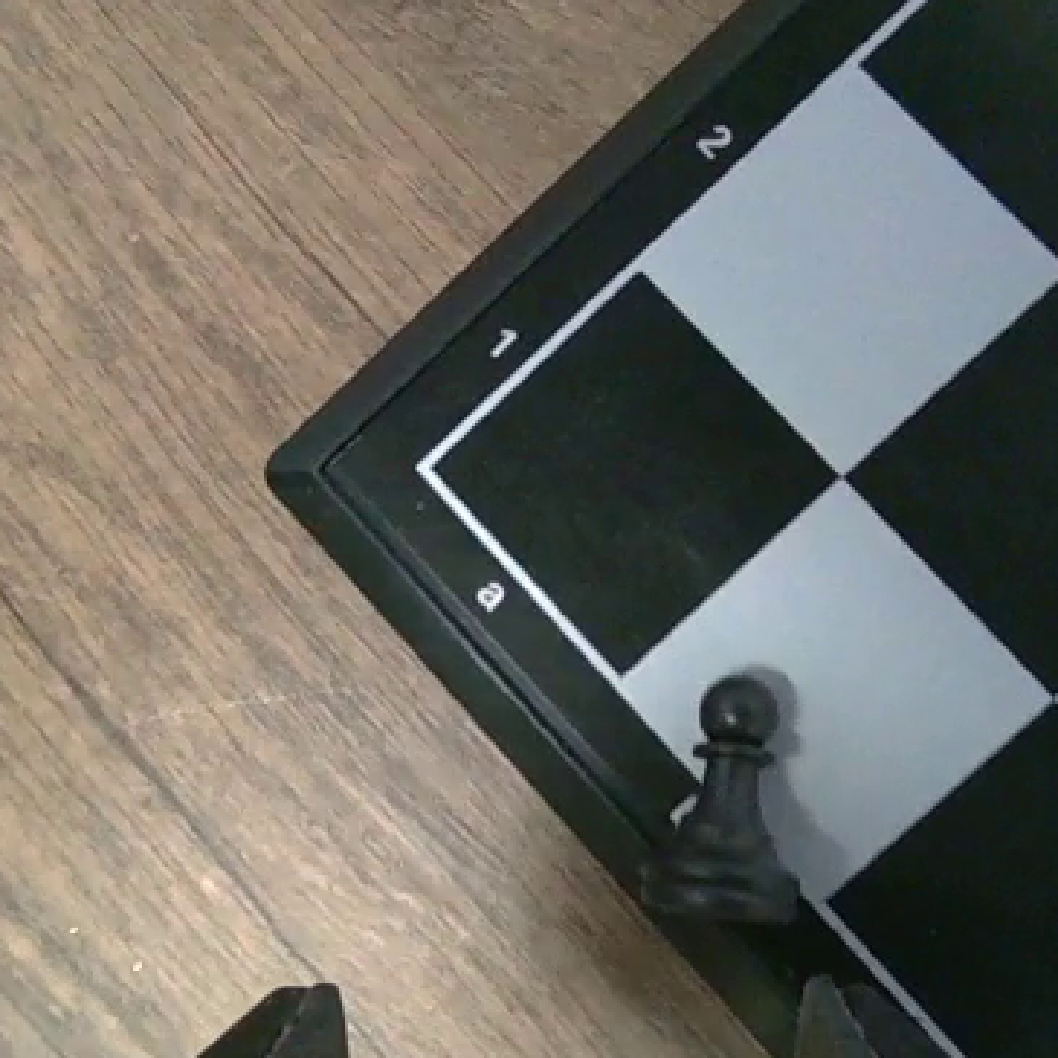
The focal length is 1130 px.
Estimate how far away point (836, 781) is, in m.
0.119
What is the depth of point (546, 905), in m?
0.140
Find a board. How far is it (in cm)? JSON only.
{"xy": [984, 372], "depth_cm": 11.8}
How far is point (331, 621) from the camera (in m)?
0.145
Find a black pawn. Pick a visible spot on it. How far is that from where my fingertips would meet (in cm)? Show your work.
Where the fingertips would meet: pixel (569, 1054), depth ≈ 9.5 cm
Black pawn: pixel (714, 871), depth ≈ 10.9 cm
Forward = object depth − fingertip depth = 10.9 − 9.5 = 1.4 cm
Right of the fingertips ≈ 1.4 cm
Down from the fingertips ≈ -1.3 cm
Total distance = √(forward² + right² + down²) = √(1.4² + 1.4² + (-1.3)²) = 2.4 cm
